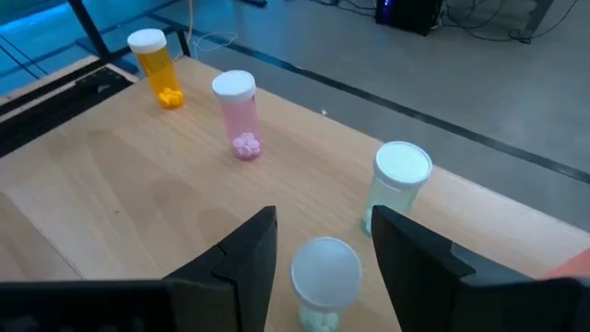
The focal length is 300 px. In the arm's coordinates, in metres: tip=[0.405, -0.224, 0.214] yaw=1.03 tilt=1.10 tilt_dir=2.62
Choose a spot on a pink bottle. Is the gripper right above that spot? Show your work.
Pink bottle: pixel (238, 114)
Going straight down, the gripper lands at: (329, 232)
Offset right in the image ~ -0.053 m
Offset up in the image ~ 0.096 m
Image right, in the arm's axes = (cos(yaw), sin(yaw)) = (cos(1.03), sin(1.03)) = (0.515, 0.857)
Image up, in the arm's axes = (-sin(yaw), cos(yaw)) = (-0.857, 0.515)
Move = offset right * image right + offset up * image up = -0.053 * (0.515, 0.857) + 0.096 * (-0.857, 0.515) = (-0.110, 0.004) m
New position = tip + move = (0.405, -0.224) + (-0.110, 0.004) = (0.295, -0.220) m
Distance to move = sqrt((-0.110)**2 + 0.004**2) = 0.110 m
Lined up (within 0.02 m)? 0.110 >= 0.02, so no
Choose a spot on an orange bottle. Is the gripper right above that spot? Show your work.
Orange bottle: pixel (158, 66)
Going straight down, the gripper lands at: (329, 232)
Offset right in the image ~ -0.127 m
Offset up in the image ~ 0.158 m
Image right, in the arm's axes = (cos(yaw), sin(yaw)) = (cos(1.03), sin(1.03)) = (0.515, 0.857)
Image up, in the arm's axes = (-sin(yaw), cos(yaw)) = (-0.857, 0.515)
Move = offset right * image right + offset up * image up = -0.127 * (0.515, 0.857) + 0.158 * (-0.857, 0.515) = (-0.201, -0.027) m
New position = tip + move = (0.405, -0.224) + (-0.201, -0.027) = (0.204, -0.251) m
Distance to move = sqrt((-0.201)**2 + (-0.027)**2) = 0.203 m
Lined up (within 0.02 m)? 0.203 >= 0.02, so no
